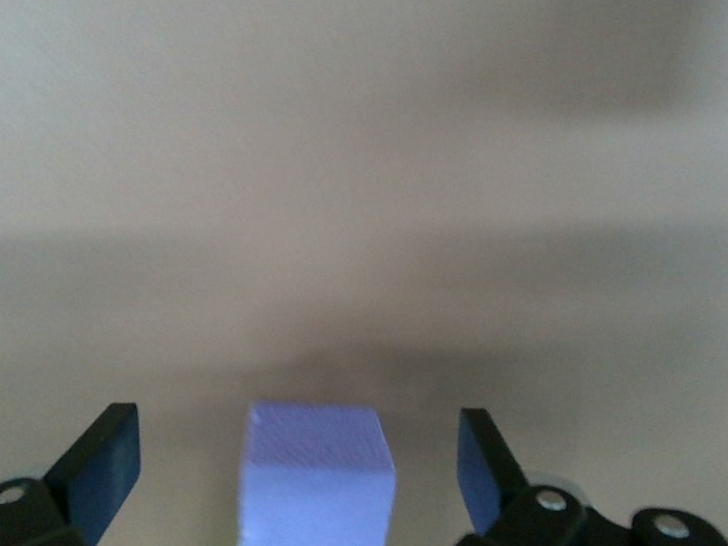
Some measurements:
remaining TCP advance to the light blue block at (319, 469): 0.035 m
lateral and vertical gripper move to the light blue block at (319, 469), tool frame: right: 0.005 m and down: 0.030 m
